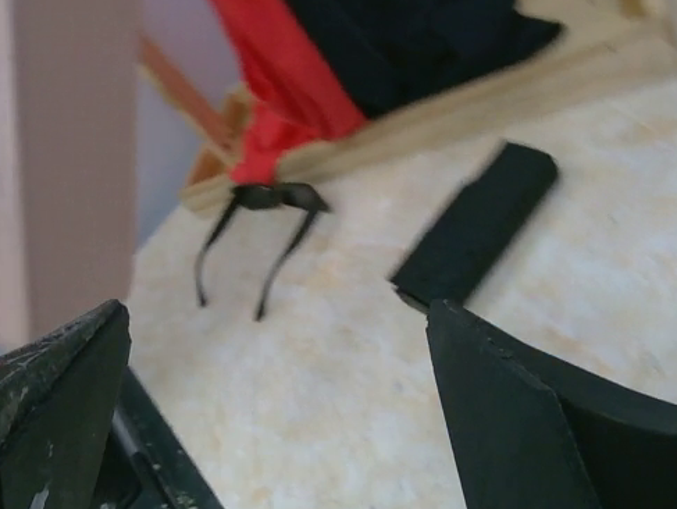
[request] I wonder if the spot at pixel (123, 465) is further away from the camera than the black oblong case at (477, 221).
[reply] yes
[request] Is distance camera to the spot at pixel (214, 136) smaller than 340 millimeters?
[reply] no
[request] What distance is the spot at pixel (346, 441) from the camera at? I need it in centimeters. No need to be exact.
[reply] I'd say 43 centimeters.
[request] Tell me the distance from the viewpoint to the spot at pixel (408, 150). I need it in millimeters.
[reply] Estimated at 584 millimeters.
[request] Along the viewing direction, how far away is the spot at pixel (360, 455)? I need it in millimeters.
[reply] Looks like 415 millimeters.
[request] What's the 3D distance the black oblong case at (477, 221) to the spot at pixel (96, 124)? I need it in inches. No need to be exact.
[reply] About 13 inches apart.
